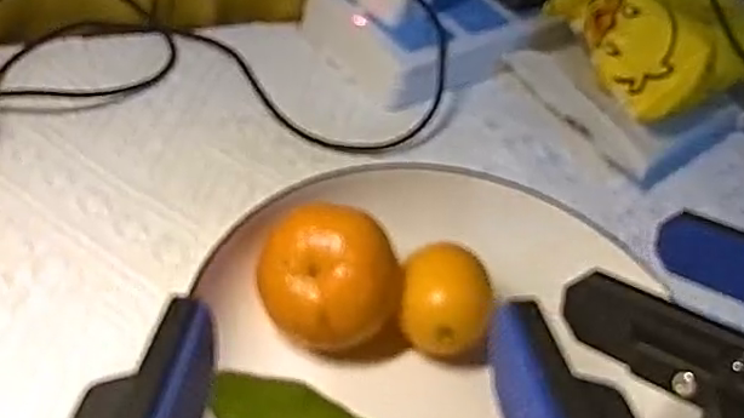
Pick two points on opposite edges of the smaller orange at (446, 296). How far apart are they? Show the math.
True span: about 3.8 cm
Edges: (443, 361), (450, 242)
Span in pixels = sqrt((450 - 443)^2 + (361 - 242)^2) = 119 px
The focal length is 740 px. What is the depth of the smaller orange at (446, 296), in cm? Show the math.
Depth = focal length * true span / span in pixels = 740 * 3.8 / 119 = 23.6 cm
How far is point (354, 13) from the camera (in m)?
0.348
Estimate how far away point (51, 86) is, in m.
0.300
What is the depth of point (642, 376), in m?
0.144
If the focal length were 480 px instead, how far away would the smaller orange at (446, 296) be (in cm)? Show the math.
Depth = focal length * true span / span in pixels = 480 * 3.8 / 119 = 15.3 cm
